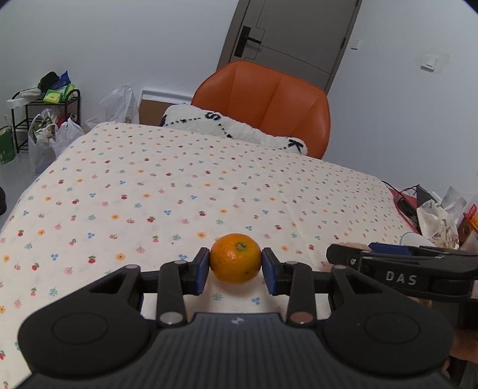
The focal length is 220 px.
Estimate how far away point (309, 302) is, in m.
0.069
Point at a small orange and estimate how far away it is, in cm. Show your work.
Position in the image: (235, 258)
Edges: (235, 233), (235, 284)
Span in the image = 284 - 233 = 51 px
Actual span ≈ 3.5 cm
Distance = focal length × actual span / span in the image = 220 × 3.5 / 51 = 15.1 cm
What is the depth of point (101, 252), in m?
0.162
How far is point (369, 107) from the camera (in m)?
1.135
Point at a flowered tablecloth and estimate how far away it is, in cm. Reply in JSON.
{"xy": [149, 194], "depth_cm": 23.7}
